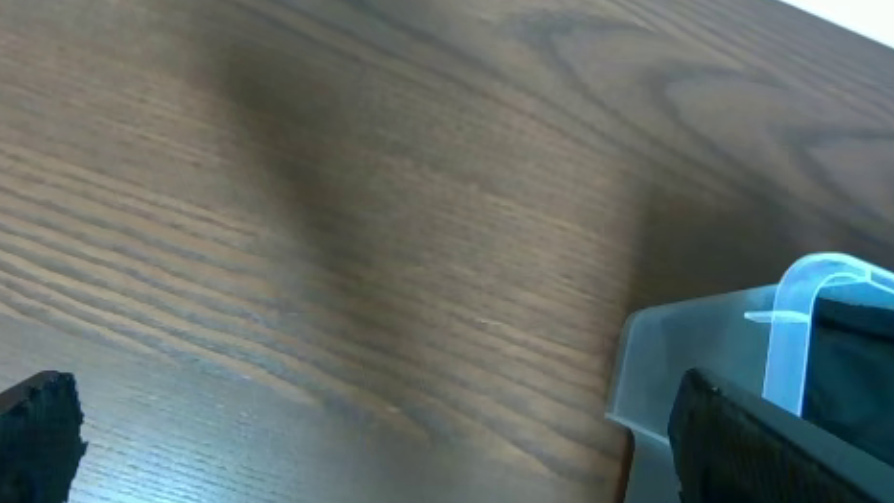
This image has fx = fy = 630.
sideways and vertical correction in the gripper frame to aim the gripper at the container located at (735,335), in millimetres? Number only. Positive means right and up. (161, -104)
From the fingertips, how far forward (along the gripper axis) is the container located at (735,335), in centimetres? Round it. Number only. 14
